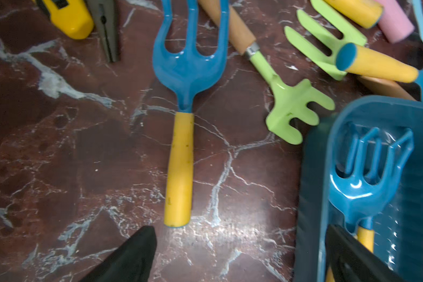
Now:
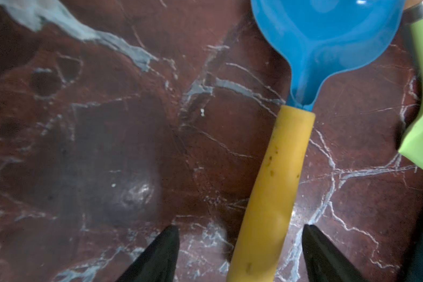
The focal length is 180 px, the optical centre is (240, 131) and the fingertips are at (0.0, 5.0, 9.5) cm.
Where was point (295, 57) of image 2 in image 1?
[177, 88]
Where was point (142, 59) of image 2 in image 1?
[107, 102]
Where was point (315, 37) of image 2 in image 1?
[187, 78]
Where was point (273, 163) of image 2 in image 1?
[174, 141]
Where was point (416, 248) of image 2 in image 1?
[298, 191]
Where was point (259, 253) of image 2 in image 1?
[173, 191]
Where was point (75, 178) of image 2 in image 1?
[76, 168]
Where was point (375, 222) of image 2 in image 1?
[267, 178]
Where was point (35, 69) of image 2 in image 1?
[56, 116]
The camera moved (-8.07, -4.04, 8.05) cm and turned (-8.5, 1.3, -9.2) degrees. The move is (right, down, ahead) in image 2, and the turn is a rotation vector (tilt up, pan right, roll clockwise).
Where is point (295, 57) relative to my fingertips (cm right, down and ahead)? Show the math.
Same point in image 1: (177, 88)
Lens distortion: small
With the camera's turn undone = (177, 88) rotated by (8.5, -1.3, 9.2) degrees = (179, 47)
Disparity in x = 179 - 295 = -116 px
Pixels from centre = 179 - 240 = -61 px
Depth = (focal length * move right - pixels from centre * move ahead) / disparity = (180 * (-8.07) - (-61) * 8.05) / (-116) = (-1452.6 - (-491.05)) / (-116) = -961.55 / (-116) = 8.3 cm
Right of the camera ≈ 2.5 cm
Down from the camera ≈ -3.2 cm
Offset = (right, down, depth) - fingertips = (2.5, -3.2, 8.3) - (0.0, 5.0, 9.5) = (2.5, -8.2, -1.2) cm
Between the fingers? no
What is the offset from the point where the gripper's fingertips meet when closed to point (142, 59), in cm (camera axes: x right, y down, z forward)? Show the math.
Same point in image 1: (107, 102)
Lens distortion: small
With the camera's turn undone = (107, 102) rotated by (8.5, -1.3, 9.2) degrees = (103, 50)
Disparity in x = 103 - 142 = -39 px
Pixels from centre = 103 - 240 = -137 px
Depth = (focal length * move right - pixels from centre * move ahead) / disparity = (180 * (-8.07) - (-137) * 8.05) / (-39) = (-1452.6 - (-1102.85)) / (-39) = -349.75 / (-39) = 9.0 cm
Right of the camera ≈ -4.8 cm
Down from the camera ≈ -3.4 cm
Offset = (right, down, depth) - fingertips = (-4.8, -3.4, 9.0) - (0.0, 5.0, 9.5) = (-4.8, -8.4, -0.5) cm
Between the fingers? no
